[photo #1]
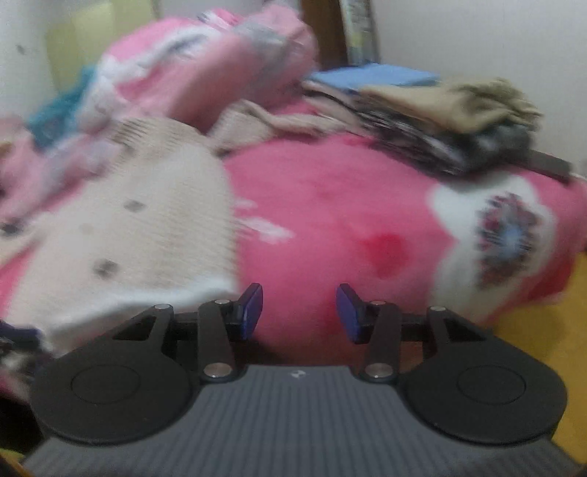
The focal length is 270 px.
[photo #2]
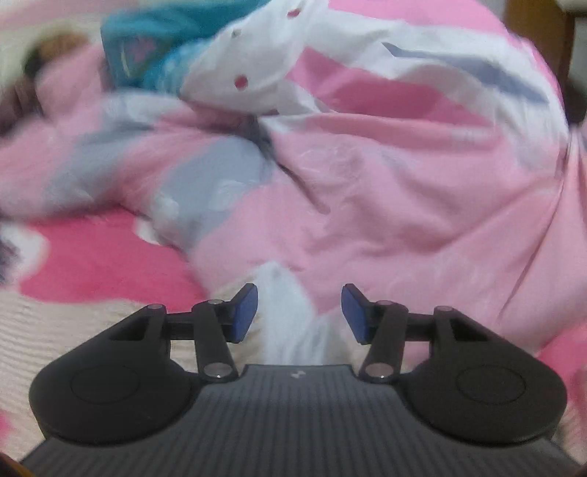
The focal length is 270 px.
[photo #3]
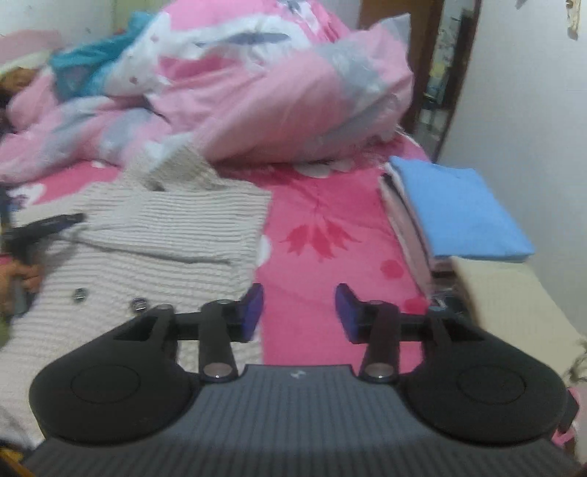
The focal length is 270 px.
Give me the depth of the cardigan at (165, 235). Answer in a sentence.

The cardigan at (165, 235) lies at roughly 17.3 inches from the camera.

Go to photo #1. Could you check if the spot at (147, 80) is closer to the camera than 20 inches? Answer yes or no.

no

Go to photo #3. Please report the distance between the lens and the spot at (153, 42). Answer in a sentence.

From where the picture was taken, the spot at (153, 42) is about 22.9 inches away.

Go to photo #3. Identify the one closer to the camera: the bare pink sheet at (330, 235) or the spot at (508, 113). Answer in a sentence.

Of the bare pink sheet at (330, 235) and the spot at (508, 113), the lower depth value goes to the bare pink sheet at (330, 235).

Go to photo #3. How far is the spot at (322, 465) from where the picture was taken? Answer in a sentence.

The range from the camera to the spot at (322, 465) is 1.3 inches.

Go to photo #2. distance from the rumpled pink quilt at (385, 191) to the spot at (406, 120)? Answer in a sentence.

As the crow flies, the rumpled pink quilt at (385, 191) to the spot at (406, 120) is 3.9 inches.

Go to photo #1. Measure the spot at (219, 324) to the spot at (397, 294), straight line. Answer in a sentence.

The 3D distance between the spot at (219, 324) and the spot at (397, 294) comes to 6.9 inches.

